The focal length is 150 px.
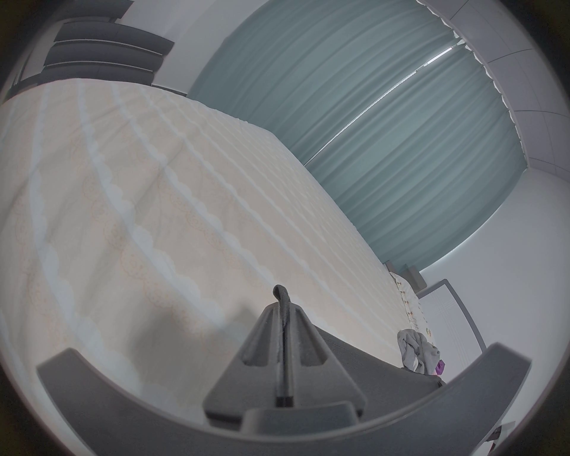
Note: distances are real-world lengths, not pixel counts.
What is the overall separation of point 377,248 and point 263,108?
6.186 feet

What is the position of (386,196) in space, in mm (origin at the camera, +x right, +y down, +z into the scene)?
(964, -304, 1279)

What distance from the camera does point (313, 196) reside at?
0.628 m

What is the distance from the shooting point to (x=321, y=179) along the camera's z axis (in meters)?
1.367

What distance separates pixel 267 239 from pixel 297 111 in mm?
1498

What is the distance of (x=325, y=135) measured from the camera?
1238mm

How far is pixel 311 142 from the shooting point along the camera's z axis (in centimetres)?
129.0

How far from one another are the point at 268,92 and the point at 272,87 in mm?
71

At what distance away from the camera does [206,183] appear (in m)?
0.200

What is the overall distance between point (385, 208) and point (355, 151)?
61.7 centimetres

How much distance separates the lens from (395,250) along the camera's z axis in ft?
4.852

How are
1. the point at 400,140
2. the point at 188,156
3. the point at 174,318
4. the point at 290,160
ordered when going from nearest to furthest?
the point at 174,318 < the point at 188,156 < the point at 290,160 < the point at 400,140

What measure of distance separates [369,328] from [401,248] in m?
1.599

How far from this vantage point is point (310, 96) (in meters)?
1.148

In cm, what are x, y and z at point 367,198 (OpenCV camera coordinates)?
(78.2, -27.8, 133.4)

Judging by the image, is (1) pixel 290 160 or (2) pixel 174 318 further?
(1) pixel 290 160

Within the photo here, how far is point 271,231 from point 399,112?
1.615 metres

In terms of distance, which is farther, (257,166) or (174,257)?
(257,166)

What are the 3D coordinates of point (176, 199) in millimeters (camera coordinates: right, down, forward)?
(-118, -31, 148)

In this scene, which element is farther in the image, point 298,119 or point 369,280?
point 298,119

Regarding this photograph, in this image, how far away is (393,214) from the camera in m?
1.325

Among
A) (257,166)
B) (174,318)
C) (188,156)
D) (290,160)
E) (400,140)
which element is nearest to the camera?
(174,318)

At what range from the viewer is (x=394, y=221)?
1.349m
